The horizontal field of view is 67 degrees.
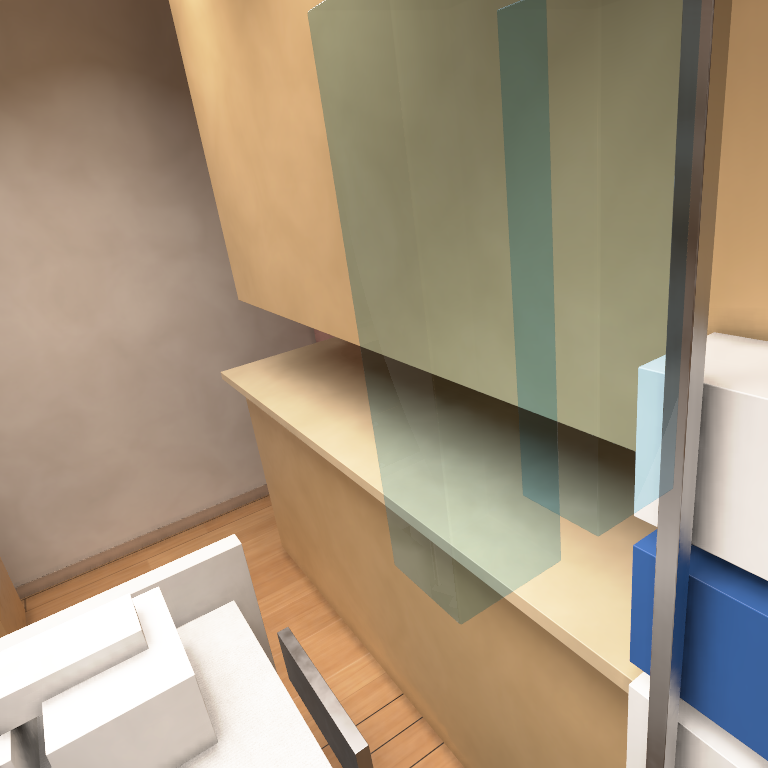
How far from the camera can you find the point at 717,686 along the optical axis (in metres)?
0.79

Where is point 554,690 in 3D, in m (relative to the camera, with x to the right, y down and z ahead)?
(0.403, 0.724, 1.356)

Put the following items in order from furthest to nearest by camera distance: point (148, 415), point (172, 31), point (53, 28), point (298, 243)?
point (148, 415) → point (172, 31) → point (53, 28) → point (298, 243)

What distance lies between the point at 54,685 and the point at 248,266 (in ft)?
5.43

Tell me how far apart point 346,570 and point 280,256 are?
131.0cm

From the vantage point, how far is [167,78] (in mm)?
2936

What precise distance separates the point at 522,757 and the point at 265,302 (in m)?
1.82

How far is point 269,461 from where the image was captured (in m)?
2.94

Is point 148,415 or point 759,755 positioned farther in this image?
point 148,415

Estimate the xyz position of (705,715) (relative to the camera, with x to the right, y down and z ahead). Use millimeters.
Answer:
(461, 476, 824)

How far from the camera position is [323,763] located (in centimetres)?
127.4

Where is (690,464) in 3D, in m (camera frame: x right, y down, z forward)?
(0.364, 0.096, 0.681)

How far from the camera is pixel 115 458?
3.26 meters

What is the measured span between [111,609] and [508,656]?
3.317ft

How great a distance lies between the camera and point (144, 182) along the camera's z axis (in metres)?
3.00

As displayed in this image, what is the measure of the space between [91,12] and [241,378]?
6.091 ft

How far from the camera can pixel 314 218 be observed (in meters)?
1.77

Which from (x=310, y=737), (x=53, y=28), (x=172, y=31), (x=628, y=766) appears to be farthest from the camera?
(x=172, y=31)

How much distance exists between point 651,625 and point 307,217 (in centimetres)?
144.8

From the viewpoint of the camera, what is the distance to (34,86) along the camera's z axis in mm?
2656

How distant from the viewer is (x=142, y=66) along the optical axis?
9.398 ft

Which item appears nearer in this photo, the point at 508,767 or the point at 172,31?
the point at 508,767
